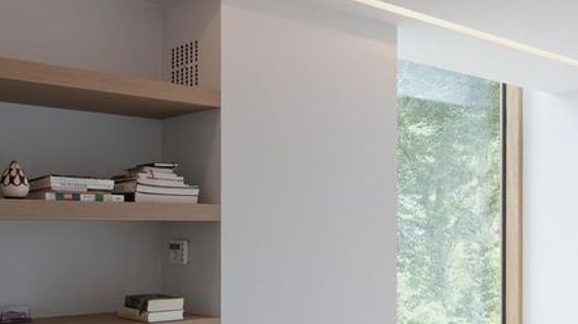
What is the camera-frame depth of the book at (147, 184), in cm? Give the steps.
Edges: (115, 185), (182, 181)
Actual size across the view: about 22.6 cm
Size in the image = sqrt((182 - 115)^2 + (185 - 181)^2) = 67 px
Focal length: about 760 px
Distance = focal length * actual size / size in the image = 760 * 22.6 / 67 = 256.4 cm
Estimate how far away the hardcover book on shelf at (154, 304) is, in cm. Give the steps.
Edges: (123, 303), (184, 303)
Actual size across the view: about 20.6 cm
Size in the image = 184 - 123 = 61 px
Distance = focal length * actual size / size in the image = 760 * 20.6 / 61 = 256.7 cm
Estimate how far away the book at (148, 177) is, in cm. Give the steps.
Edges: (114, 177), (183, 183)
Actual size across the view: about 23.7 cm
Size in the image = sqrt((183 - 114)^2 + (183 - 177)^2) = 69 px
Distance = focal length * actual size / size in the image = 760 * 23.7 / 69 = 261.0 cm
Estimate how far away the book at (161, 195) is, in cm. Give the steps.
Edges: (132, 196), (198, 196)
Actual size across the view: about 22.3 cm
Size in the image = 198 - 132 = 66 px
Distance = focal length * actual size / size in the image = 760 * 22.3 / 66 = 256.8 cm
